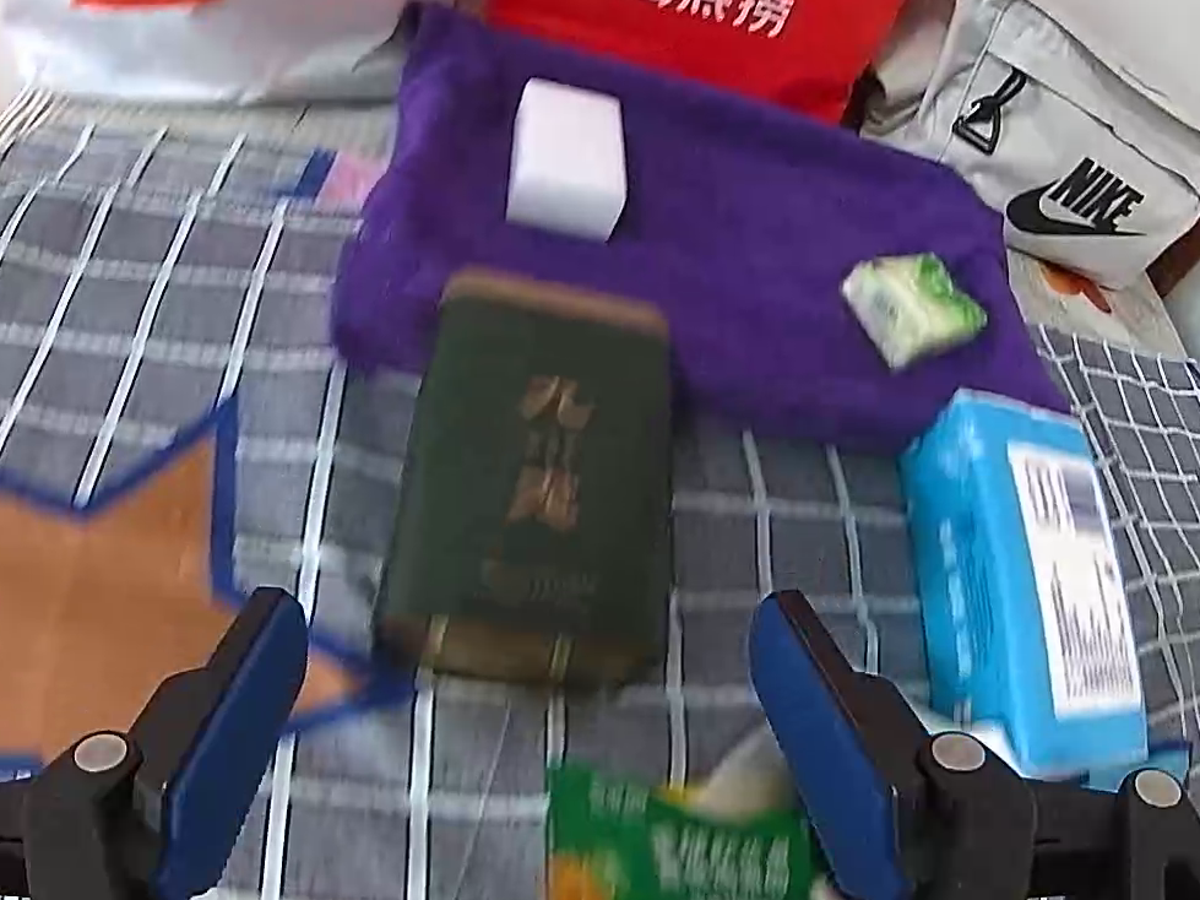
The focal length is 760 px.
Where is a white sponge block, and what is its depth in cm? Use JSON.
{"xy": [569, 158], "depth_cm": 33.3}
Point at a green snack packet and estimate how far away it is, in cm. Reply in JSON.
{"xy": [683, 885], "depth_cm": 15.8}
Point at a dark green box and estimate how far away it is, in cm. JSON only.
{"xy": [530, 499], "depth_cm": 20.4}
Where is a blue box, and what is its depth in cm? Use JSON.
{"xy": [1020, 573], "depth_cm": 23.2}
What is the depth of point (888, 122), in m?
0.44
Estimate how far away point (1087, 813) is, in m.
0.06
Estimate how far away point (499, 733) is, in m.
0.22
